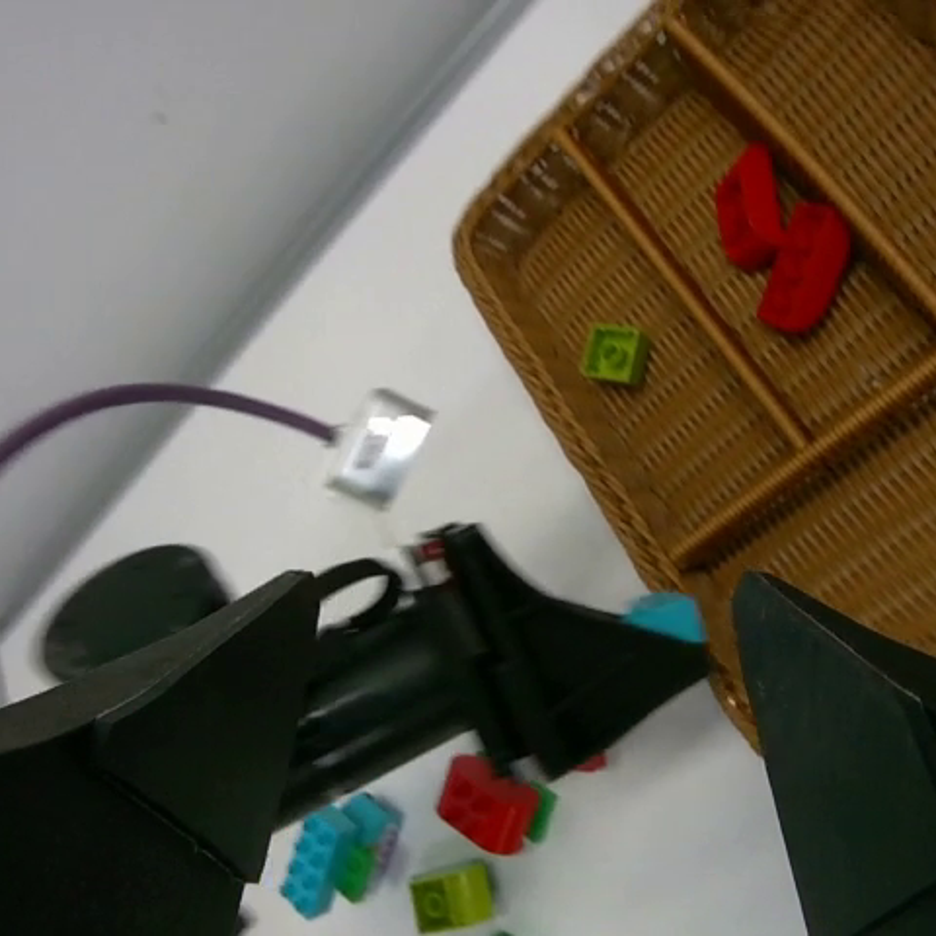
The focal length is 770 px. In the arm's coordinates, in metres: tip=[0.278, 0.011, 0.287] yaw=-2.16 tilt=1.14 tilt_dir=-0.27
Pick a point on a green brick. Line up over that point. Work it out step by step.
Green brick: pixel (615, 353)
Where the gripper would land: (860, 605)
Gap right in the image ~ -0.124 m
Gap up in the image ~ 0.154 m
Image right, in the arm's axes = (cos(yaw), sin(yaw)) = (cos(-2.16), sin(-2.16)) = (-0.556, -0.831)
Image up, in the arm's axes = (-sin(yaw), cos(yaw)) = (0.831, -0.556)
Move = gap right * image right + gap up * image up = -0.124 * (-0.556, -0.831) + 0.154 * (0.831, -0.556) = (0.197, 0.017) m
Goal = tip + move = (0.278, 0.011) + (0.197, 0.017) = (0.475, 0.028) m
Distance to move = sqrt(0.197**2 + 0.017**2) = 0.198 m
Lined up to begin with (within 0.02 m)? 0.198 >= 0.02, so no
